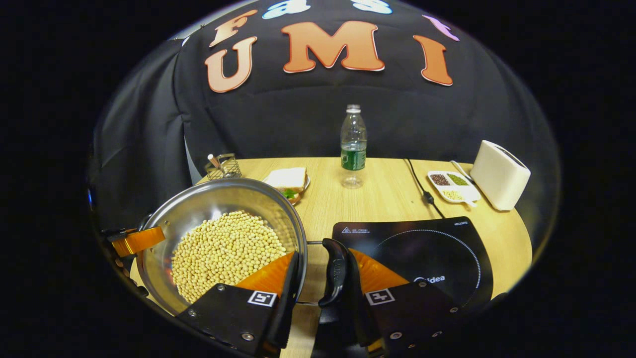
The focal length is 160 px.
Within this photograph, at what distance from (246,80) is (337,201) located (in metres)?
0.596

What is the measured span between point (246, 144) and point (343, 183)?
18.95 inches

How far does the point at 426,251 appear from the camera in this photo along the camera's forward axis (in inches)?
7.01

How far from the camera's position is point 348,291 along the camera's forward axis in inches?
3.08

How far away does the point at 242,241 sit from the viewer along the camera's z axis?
0.202 meters

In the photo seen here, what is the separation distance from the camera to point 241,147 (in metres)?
0.638

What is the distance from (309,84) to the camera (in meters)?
0.448

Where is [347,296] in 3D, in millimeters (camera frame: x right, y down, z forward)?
(18, 81, 74)

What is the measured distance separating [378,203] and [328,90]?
1.437 ft

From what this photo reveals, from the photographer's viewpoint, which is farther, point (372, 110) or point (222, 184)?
point (372, 110)

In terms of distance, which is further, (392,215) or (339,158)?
(339,158)

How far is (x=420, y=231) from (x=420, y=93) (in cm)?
52.3

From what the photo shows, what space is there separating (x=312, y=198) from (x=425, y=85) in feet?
1.940

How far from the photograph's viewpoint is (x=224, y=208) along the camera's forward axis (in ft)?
0.788

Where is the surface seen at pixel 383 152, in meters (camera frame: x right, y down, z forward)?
(0.250, -0.134, 0.567)

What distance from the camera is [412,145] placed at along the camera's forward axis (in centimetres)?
52.2

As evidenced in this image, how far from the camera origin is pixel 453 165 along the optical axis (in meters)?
0.433

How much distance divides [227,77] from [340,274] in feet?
2.481

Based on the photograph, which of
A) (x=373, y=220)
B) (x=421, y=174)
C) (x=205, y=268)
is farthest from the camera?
(x=421, y=174)

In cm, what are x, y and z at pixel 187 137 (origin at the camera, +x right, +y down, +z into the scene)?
(-71.2, -27.9, 59.9)

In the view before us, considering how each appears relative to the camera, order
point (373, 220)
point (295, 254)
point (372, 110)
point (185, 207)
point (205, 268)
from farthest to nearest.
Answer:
point (372, 110) > point (373, 220) > point (185, 207) > point (205, 268) > point (295, 254)

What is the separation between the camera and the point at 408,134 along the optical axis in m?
0.500

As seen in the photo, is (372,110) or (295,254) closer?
(295,254)
